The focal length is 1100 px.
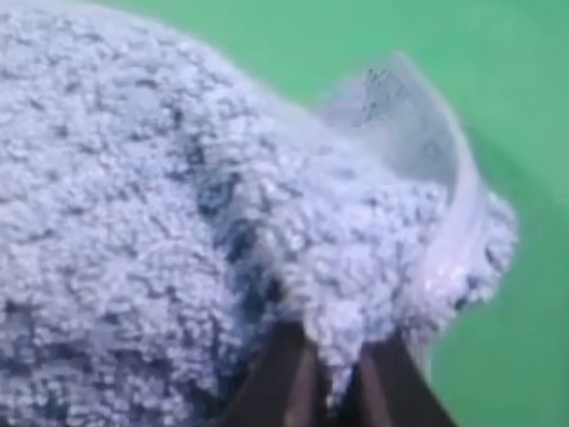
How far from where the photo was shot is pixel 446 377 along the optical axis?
18.69 inches

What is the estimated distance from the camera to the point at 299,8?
53.9 cm

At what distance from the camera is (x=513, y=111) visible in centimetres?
52.3

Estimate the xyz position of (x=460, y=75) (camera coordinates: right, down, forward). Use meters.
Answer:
(0.085, -0.067, 0.530)

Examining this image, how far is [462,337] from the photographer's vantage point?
0.48 metres

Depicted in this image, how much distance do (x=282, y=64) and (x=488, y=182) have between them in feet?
0.37

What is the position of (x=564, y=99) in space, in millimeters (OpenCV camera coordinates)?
(135, -55, 527)

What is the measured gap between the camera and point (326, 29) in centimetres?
53.6

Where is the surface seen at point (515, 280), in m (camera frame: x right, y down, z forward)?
(0.103, 0.030, 0.493)

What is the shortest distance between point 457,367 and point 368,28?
0.17 meters

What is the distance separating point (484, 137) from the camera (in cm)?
51.8

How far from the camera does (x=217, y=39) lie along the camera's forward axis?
0.53m

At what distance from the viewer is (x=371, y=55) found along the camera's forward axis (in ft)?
1.75

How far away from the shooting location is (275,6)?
0.54 metres
